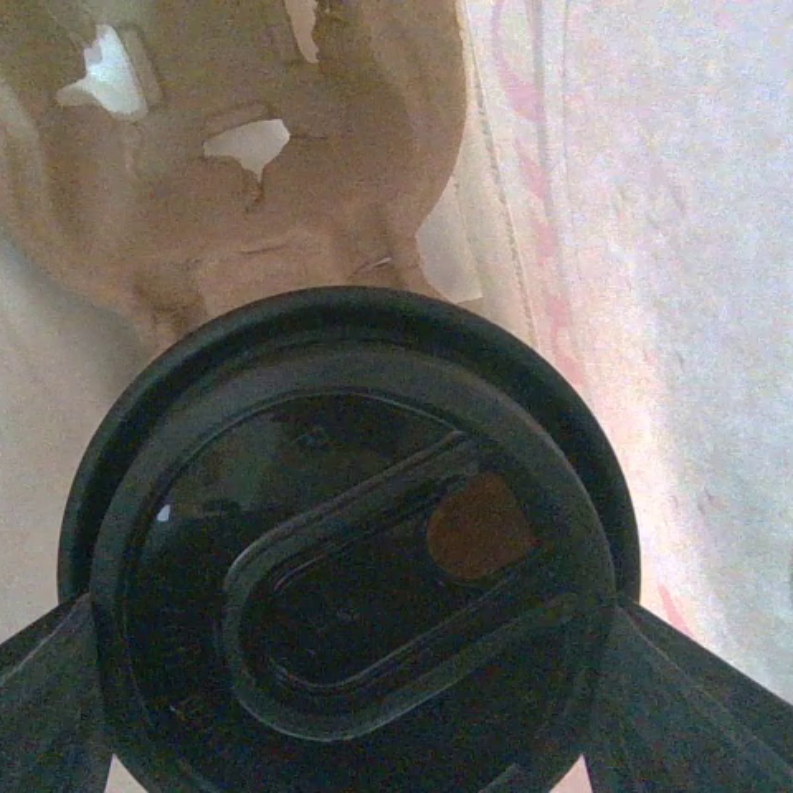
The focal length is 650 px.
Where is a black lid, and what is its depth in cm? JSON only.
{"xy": [336, 541], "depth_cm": 8.8}
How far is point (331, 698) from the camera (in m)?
0.09
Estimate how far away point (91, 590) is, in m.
0.09
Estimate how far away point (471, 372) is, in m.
0.08
